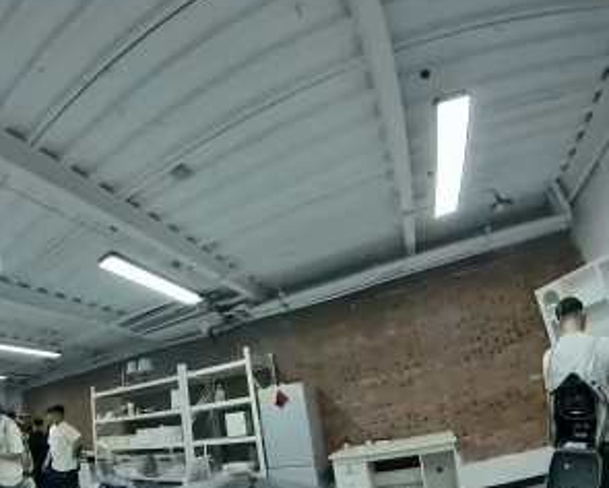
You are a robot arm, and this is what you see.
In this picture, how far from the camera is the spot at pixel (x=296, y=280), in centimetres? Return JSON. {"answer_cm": 421.6}
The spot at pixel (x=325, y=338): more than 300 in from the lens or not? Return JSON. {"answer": false}
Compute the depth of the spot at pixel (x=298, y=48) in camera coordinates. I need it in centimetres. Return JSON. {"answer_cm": 168.4}
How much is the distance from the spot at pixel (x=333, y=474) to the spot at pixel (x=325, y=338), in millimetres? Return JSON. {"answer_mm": 1644}
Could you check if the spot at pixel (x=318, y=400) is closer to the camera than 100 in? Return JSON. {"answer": false}
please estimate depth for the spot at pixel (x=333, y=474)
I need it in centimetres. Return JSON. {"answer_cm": 290.3}
